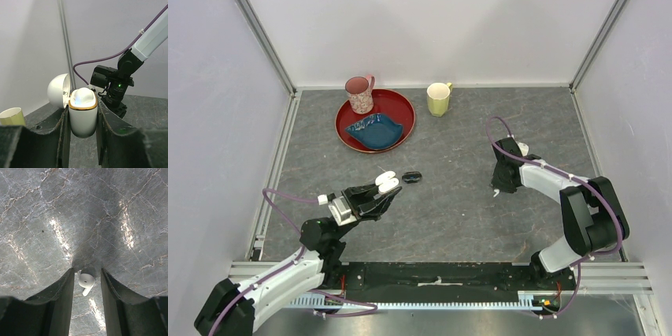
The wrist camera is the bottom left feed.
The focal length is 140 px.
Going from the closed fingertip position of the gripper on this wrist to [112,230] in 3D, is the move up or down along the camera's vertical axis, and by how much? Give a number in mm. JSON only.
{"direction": "up", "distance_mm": 42}

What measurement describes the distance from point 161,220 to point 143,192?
31 mm

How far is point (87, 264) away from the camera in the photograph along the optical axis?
0.150 meters

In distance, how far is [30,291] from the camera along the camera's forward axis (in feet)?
0.575

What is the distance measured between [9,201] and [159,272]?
0.167 m

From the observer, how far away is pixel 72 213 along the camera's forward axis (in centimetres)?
12.9

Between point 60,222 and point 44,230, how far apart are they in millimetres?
20

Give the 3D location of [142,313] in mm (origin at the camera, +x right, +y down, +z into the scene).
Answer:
(19, 19, 42)

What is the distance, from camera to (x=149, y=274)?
146 mm

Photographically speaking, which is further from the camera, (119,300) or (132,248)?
(132,248)

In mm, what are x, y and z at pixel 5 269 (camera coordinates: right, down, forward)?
(-93, 20, 165)

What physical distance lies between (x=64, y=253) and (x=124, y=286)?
0.253ft

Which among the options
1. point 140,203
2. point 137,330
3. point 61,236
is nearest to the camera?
point 137,330

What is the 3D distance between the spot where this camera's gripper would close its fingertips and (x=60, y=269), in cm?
3.2

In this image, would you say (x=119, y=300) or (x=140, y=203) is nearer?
(x=119, y=300)

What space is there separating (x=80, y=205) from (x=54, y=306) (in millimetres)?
93

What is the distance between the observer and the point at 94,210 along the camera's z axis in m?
0.126

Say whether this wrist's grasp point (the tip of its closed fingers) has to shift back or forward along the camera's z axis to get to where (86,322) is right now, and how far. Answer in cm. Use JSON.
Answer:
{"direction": "forward", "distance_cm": 3.8}

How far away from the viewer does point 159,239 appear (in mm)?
129

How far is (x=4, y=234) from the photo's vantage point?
14.6 cm

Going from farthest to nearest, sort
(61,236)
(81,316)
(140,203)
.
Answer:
(81,316)
(61,236)
(140,203)

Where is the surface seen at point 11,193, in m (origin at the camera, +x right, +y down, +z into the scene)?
(-0.067, -0.054, 0.128)

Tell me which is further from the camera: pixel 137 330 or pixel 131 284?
pixel 131 284

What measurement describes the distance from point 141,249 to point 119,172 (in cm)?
7.3

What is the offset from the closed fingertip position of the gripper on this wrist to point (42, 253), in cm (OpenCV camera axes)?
(-4.9, -2.0, 0.1)

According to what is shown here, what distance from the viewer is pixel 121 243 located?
136 mm

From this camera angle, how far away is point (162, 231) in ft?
0.413
